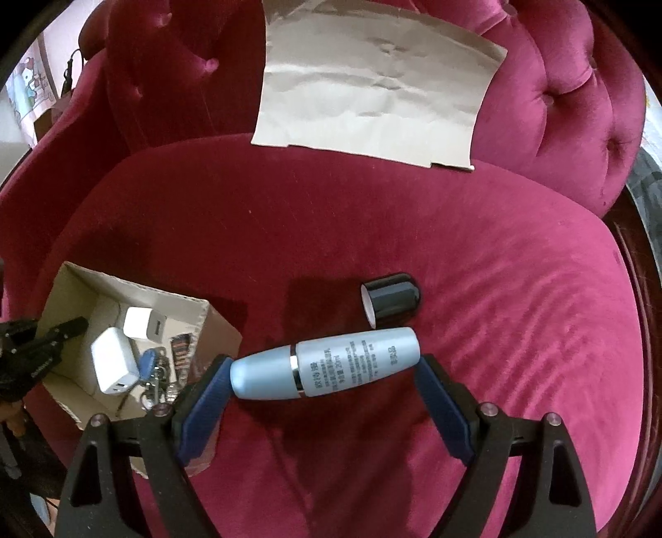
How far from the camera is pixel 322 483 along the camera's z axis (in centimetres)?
14.6

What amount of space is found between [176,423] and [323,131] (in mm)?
348

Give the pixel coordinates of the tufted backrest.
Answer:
(559,104)

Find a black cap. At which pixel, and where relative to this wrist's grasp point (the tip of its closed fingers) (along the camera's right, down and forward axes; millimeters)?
[391,300], offset (44, -28, 41)

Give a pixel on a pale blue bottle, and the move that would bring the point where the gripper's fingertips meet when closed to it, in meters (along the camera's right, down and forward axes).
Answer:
[327, 368], offset (0.000, -0.003, -0.027)

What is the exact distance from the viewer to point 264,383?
0.101 meters

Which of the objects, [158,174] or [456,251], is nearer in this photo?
[456,251]

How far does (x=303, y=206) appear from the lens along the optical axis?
0.253 m

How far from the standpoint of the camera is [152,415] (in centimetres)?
6.4

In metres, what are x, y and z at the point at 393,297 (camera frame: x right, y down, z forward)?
(0.046, 0.007, 0.170)

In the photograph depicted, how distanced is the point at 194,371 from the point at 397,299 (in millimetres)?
137

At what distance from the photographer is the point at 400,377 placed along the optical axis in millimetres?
179

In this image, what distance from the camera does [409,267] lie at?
0.218 metres

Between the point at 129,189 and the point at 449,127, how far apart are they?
50.0 centimetres

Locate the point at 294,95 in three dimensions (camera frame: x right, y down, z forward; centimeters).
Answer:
(-4.3, -26.5, 27.7)

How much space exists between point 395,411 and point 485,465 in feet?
0.428

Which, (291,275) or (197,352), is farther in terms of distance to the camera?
(291,275)

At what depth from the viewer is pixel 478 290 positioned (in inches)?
8.06

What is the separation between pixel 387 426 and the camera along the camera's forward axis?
6.45 inches

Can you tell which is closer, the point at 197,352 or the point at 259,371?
the point at 259,371
